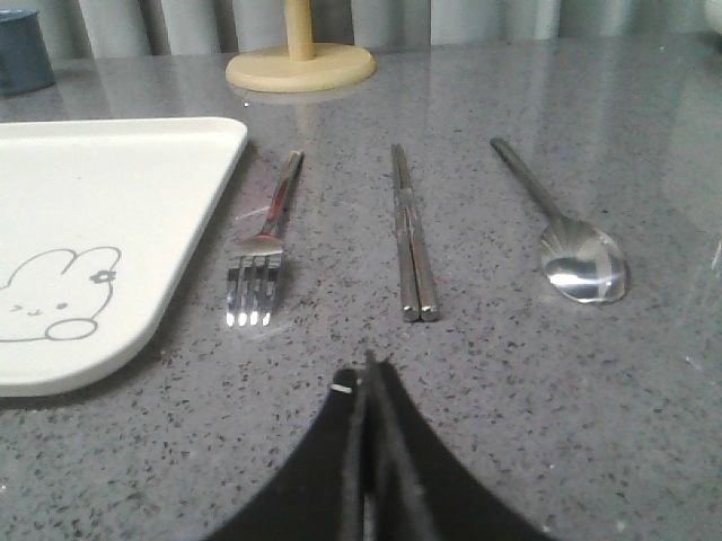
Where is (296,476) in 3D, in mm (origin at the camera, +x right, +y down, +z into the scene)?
(-8, 29, 75)

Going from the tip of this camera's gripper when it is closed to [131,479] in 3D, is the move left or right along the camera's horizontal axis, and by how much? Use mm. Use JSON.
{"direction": "left", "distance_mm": 71}

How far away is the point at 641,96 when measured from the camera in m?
0.454

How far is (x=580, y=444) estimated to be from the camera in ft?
0.566

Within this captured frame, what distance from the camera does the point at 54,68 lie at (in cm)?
62.2

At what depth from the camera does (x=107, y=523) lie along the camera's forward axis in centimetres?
15.7

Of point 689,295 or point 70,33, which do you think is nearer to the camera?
point 689,295

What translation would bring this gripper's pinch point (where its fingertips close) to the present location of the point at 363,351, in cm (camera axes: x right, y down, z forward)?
(-0.1, 0.4, 9.6)

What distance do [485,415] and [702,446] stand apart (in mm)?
64

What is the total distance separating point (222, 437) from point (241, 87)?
415mm

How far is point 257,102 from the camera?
1.601ft

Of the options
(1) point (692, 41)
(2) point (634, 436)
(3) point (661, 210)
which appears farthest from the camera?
(1) point (692, 41)

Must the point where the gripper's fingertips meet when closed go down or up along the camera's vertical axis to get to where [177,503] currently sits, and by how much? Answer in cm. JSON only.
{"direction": "down", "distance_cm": 3.9}

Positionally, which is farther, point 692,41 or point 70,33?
point 70,33

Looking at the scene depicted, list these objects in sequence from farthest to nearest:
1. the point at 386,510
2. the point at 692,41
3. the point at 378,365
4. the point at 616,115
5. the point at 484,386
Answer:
the point at 692,41 > the point at 616,115 > the point at 484,386 > the point at 378,365 > the point at 386,510

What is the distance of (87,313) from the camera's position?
0.237 metres

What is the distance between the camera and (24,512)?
0.161 meters

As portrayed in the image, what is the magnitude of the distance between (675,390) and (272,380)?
13.9cm

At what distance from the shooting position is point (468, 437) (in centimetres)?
17.6

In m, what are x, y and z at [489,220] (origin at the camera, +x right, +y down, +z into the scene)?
(0.069, -0.020, 0.293)

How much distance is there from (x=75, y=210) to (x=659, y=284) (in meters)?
0.304

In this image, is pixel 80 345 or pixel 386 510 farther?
pixel 80 345

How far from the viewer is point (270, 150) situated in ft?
1.283

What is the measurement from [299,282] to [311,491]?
18.4cm

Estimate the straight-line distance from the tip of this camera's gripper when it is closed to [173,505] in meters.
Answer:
0.082

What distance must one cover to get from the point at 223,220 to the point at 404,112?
205 millimetres

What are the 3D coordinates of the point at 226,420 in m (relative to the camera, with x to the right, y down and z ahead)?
(-0.044, 0.055, 0.186)
